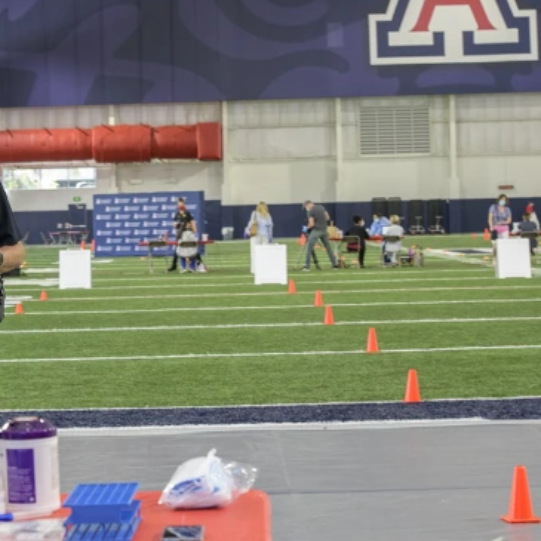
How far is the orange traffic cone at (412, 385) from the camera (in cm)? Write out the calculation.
Opposite edges: (409, 369), (415, 402)
Actual size ≈ 24.8 cm
Size in pixels = √((415 − 409)² + (402 − 369)²) = 34 px
Focal length ≈ 1330 px
Depth = focal length × actual size / size in pixels = 1330 × 24.8 / 34 = 970.1 cm
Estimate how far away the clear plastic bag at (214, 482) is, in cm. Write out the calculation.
Opposite edges: (170, 478), (256, 478)
Actual size ≈ 23.0 cm
Size in pixels = 256 − 170 = 86 px
Depth = focal length × actual size / size in pixels = 1330 × 23.0 / 86 = 355.7 cm
